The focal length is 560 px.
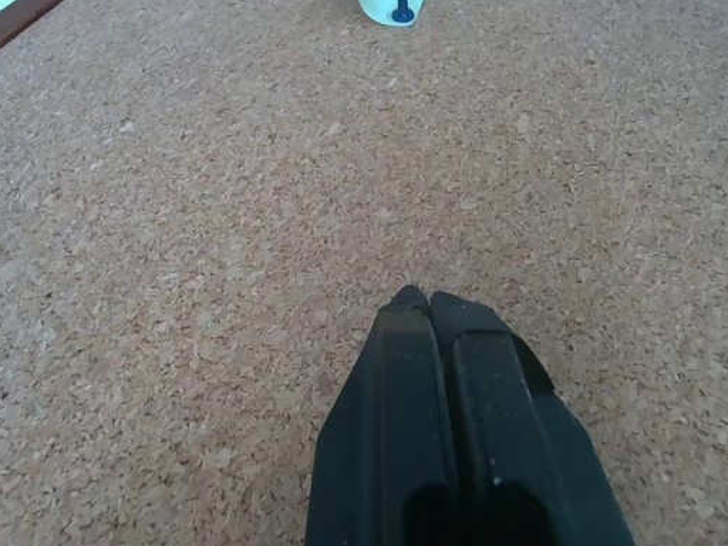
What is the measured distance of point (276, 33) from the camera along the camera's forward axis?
18.7 cm

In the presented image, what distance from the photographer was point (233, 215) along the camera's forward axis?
0.435ft

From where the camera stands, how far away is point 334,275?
11.8 centimetres

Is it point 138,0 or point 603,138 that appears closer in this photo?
point 603,138

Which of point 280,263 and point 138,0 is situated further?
point 138,0

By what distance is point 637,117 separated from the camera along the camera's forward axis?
13.8cm

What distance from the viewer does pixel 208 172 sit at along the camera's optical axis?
0.471ft

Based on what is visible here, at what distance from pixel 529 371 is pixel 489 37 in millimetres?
128

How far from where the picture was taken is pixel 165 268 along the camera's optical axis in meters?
0.124

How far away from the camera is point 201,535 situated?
0.289ft

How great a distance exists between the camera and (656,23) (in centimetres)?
16.4

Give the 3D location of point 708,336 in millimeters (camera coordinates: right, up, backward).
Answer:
(62, -11, -99)

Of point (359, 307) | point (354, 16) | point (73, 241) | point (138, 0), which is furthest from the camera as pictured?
point (138, 0)

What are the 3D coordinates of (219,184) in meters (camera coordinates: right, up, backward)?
(-0.036, 0.022, -0.140)

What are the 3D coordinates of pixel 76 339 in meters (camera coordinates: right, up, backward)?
(-0.058, -0.013, -0.115)

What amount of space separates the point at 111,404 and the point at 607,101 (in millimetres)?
136

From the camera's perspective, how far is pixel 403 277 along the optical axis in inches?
4.52

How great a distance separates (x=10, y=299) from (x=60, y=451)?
4.3 centimetres

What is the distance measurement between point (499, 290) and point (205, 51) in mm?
132

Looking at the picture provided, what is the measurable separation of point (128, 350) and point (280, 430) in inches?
1.45

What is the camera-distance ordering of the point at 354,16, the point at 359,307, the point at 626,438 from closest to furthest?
the point at 626,438, the point at 359,307, the point at 354,16

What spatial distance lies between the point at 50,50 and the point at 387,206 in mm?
149

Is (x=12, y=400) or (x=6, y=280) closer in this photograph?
(x=12, y=400)
